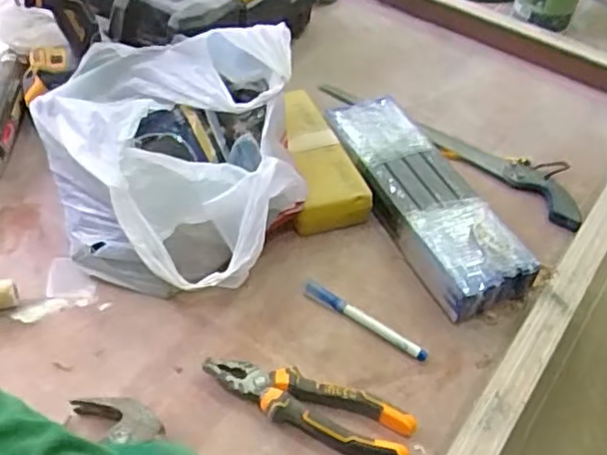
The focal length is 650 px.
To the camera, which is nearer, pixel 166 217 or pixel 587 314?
pixel 166 217

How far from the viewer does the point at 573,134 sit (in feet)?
3.086

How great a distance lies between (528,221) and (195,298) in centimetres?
42.4

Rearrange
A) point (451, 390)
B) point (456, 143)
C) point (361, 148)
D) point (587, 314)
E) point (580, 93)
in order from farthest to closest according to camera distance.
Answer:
point (587, 314), point (580, 93), point (456, 143), point (361, 148), point (451, 390)

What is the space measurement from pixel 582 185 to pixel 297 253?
1.373ft

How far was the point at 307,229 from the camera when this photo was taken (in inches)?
29.07

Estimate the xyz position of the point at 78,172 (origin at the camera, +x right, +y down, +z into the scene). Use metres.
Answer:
(-0.228, -0.056, 0.655)

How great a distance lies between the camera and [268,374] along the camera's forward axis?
0.590 m

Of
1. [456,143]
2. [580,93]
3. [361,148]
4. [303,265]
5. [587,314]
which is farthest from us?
[587,314]

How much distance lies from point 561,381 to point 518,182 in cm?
39.0

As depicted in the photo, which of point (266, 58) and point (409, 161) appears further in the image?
point (409, 161)

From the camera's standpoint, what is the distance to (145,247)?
23.63 inches

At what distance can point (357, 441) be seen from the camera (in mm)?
554

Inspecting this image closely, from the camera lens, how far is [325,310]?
2.190ft

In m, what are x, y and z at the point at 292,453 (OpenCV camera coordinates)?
(-0.010, 0.196, 0.560)

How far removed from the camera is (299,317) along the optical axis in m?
0.661

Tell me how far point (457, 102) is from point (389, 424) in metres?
0.591

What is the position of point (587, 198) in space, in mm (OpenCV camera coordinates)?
(375, -39, 852)

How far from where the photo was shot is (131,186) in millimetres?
623

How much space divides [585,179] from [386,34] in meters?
0.435

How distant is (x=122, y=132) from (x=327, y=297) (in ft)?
0.863

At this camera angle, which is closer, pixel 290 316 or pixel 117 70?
pixel 290 316

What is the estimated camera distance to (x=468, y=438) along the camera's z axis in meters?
0.536
